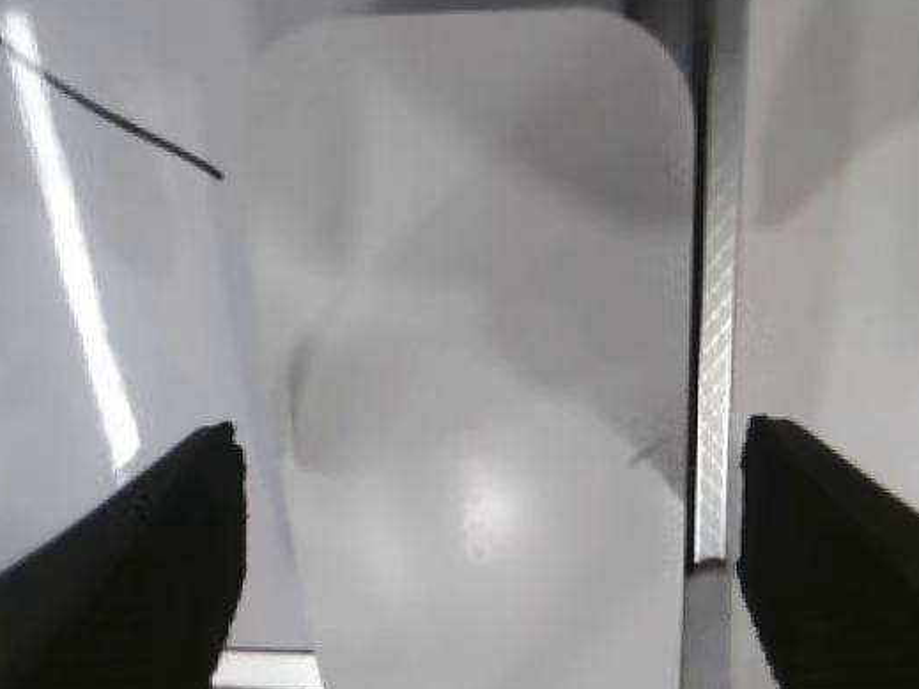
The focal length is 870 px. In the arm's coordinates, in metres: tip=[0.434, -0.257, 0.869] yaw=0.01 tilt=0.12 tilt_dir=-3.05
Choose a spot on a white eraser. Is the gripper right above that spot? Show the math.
White eraser: at (473, 291)
Spot straight below the gripper: (492, 452)
Error right in the image ≈ -0.003 m
Error up in the image ≈ 0.024 m
Image right, in the arm's axes = (cos(yaw), sin(yaw)) = (cos(0.01), sin(0.01)) = (1.000, 0.010)
Image up, in the arm's axes = (-sin(yaw), cos(yaw)) = (-0.010, 1.000)
Move = error right * image right + error up * image up = -0.003 * (1.000, 0.010) + 0.024 * (-0.010, 1.000) = (-0.003, 0.024) m
Goal = tip + move = (0.434, -0.257) + (-0.003, 0.024) = (0.431, -0.233) m
Length of the move = sqrt((-0.003)^2 + 0.024^2) = 0.024 m
Lined up (within 0.02 m)? 0.024 >= 0.02, so no
